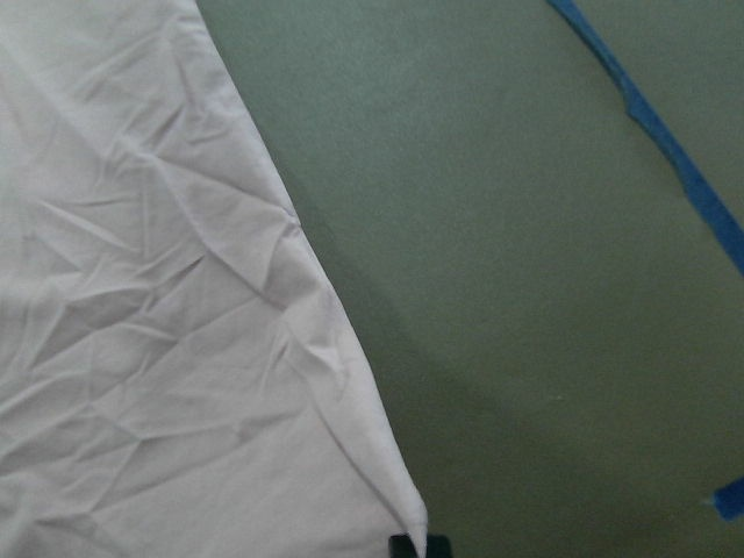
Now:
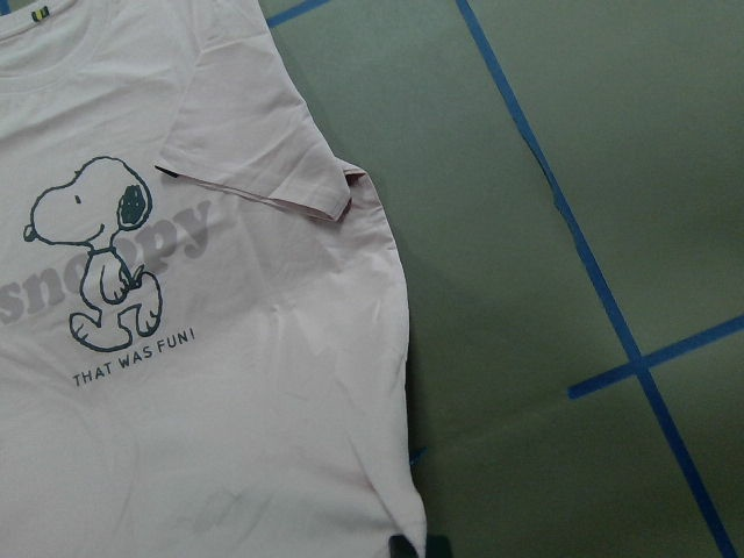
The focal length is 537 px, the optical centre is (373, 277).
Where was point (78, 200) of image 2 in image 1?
out of view
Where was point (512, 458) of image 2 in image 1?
out of view
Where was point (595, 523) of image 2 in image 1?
out of view
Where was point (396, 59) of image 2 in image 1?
out of view
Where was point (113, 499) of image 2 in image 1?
out of view
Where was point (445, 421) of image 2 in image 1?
out of view
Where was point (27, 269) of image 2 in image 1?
out of view
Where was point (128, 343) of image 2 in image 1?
out of view
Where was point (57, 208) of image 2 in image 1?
out of view
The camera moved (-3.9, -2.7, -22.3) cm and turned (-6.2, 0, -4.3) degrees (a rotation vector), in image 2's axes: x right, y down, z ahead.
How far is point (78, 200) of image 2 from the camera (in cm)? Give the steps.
In image 1: out of view, so can't triangulate
Estimated depth ~ 48.1 cm
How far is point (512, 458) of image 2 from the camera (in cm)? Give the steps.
In image 1: out of view, so can't triangulate
Estimated depth ~ 41.3 cm
